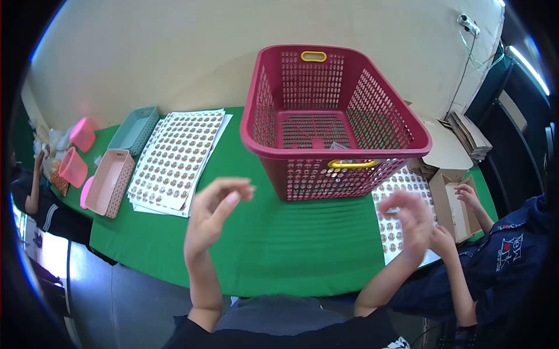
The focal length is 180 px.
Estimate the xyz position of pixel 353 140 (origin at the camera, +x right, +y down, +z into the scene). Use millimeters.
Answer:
(289, -117, 696)

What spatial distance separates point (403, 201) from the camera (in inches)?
7.40

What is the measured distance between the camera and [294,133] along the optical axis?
729 millimetres

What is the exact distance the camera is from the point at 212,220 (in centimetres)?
19.0

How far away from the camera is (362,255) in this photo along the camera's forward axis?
48.0 centimetres

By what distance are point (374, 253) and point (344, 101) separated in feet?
2.113

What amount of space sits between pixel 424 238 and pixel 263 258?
16.56 inches

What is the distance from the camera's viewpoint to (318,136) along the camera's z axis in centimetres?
71.6

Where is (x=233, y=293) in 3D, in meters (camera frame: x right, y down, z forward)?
(-0.143, 0.357, 0.404)

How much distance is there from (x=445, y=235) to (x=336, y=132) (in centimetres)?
58.7

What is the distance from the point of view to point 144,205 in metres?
0.525

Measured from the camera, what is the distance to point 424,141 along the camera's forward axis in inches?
12.53

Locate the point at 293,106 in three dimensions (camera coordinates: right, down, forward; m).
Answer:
(0.043, -0.290, 0.799)

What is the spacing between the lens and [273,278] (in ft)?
1.442

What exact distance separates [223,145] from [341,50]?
2.049 feet

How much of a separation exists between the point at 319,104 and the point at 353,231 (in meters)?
0.576

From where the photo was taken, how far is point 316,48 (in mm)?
583
